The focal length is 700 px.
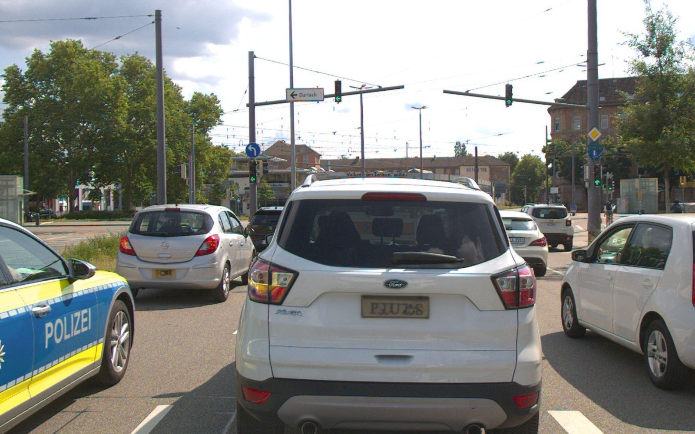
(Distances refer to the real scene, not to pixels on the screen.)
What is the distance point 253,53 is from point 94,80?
183 ft

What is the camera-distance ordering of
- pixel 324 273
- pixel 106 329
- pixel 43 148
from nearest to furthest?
pixel 324 273
pixel 106 329
pixel 43 148

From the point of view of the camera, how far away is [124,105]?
78.8m

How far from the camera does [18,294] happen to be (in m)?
4.25

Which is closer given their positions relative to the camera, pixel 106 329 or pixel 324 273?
pixel 324 273

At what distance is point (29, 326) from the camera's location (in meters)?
4.24

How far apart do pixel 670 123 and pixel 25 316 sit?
62.8 feet

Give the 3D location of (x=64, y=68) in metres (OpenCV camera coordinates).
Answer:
(-32.26, -16.10, 80.50)

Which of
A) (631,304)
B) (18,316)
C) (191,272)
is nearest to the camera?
(18,316)

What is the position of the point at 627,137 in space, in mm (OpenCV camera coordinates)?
(8341, -2252, 20621)

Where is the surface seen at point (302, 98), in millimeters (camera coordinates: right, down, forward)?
(-1777, -4458, 27746)

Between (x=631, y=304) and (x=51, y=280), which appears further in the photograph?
(x=631, y=304)

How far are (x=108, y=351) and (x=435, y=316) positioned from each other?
3.08 meters

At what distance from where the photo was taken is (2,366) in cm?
389

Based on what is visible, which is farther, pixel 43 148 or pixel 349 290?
pixel 43 148

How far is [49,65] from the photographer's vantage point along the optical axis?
7833 centimetres

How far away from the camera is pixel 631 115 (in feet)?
69.6

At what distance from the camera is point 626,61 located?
21.6 m

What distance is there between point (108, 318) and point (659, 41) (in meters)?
18.8

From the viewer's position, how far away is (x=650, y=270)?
643 centimetres

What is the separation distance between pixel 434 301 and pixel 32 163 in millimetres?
81323

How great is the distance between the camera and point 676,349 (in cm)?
588

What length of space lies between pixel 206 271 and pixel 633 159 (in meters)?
14.7
